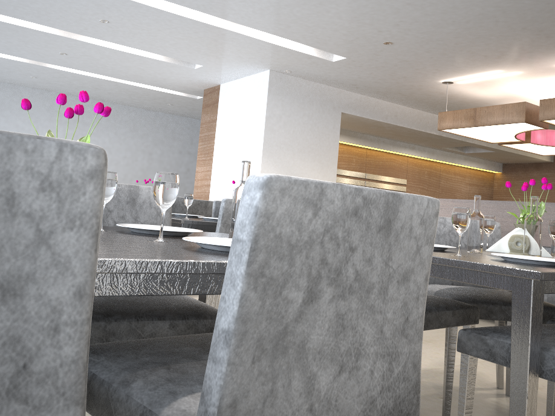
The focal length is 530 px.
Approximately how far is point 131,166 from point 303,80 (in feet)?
15.5

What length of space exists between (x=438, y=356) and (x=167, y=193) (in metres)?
2.43

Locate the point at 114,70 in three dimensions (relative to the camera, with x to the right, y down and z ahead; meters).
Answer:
(-2.30, -1.94, 7.40)

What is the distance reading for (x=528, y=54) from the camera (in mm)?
5238

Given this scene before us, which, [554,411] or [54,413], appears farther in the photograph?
[554,411]

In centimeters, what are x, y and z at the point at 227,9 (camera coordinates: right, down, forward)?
(-45, -180, 472)

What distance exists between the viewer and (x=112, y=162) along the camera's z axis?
10124 mm

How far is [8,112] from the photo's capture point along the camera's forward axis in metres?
9.05

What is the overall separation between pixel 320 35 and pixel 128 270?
16.0 ft

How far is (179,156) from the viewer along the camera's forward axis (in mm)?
10898

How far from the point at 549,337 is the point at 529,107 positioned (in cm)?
497

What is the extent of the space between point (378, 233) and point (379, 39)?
4.79 meters

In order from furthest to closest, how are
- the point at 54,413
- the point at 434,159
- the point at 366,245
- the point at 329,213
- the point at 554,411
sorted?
the point at 434,159, the point at 554,411, the point at 366,245, the point at 329,213, the point at 54,413

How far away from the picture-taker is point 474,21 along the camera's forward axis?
4.51 metres

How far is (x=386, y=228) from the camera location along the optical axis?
785 millimetres

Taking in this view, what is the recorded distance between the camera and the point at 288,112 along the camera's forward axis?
685cm

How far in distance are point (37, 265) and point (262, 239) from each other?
0.87 feet

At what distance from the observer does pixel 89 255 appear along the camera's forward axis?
0.47 meters

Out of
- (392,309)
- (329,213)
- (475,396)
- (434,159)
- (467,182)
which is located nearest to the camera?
(329,213)

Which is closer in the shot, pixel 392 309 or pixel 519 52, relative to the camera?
pixel 392 309

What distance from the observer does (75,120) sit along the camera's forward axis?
9687 mm

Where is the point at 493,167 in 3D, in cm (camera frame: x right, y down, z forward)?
(457, -87, 1132)

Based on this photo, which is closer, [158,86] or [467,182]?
[158,86]
